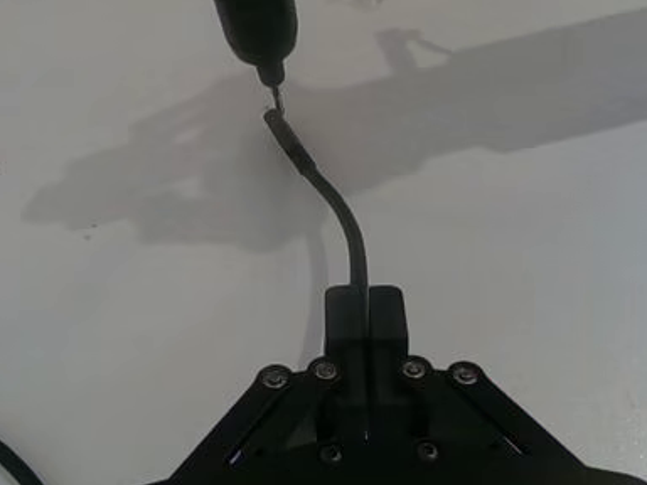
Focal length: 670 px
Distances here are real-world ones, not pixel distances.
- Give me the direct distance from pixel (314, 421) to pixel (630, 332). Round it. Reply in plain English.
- As the crow flies, pixel (314, 421) to pixel (630, 332) is 11 centimetres.
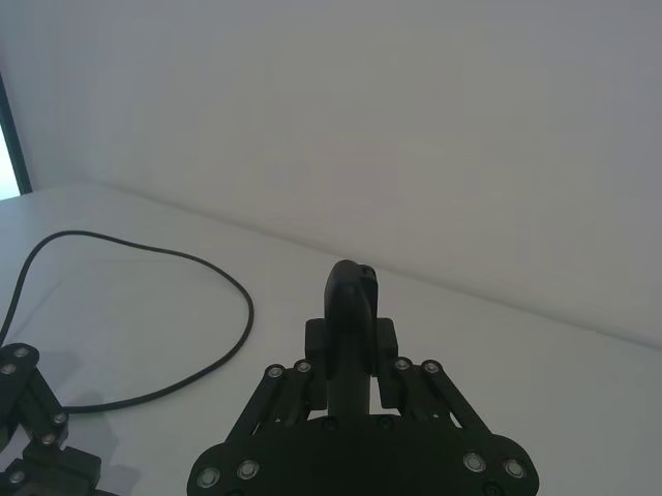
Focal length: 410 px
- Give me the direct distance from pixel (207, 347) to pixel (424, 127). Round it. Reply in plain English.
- As the crow flies, pixel (207, 347) to pixel (424, 127) is 25 centimetres.
